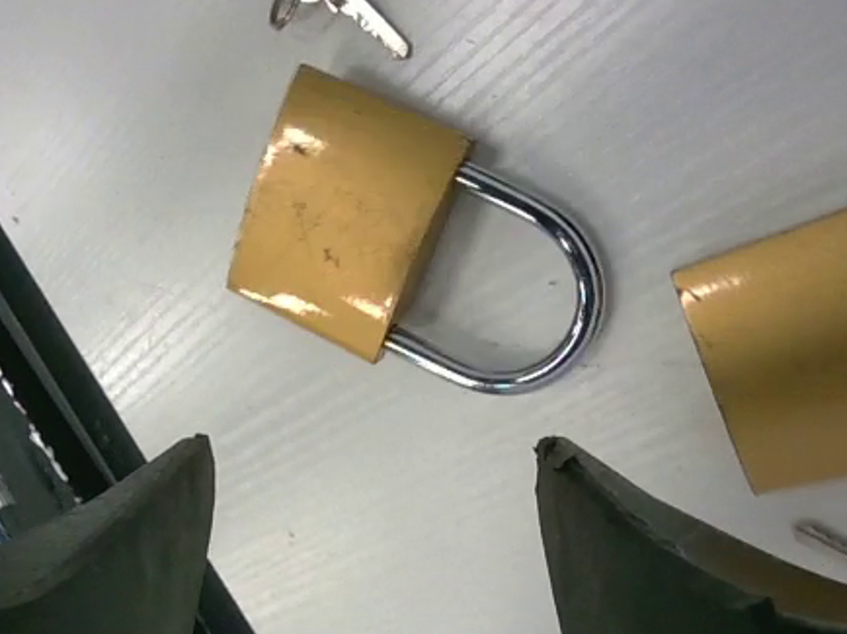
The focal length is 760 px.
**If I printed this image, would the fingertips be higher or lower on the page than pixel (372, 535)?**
higher

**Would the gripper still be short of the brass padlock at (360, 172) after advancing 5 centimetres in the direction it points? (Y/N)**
Y

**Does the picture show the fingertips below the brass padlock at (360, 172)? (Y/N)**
Y

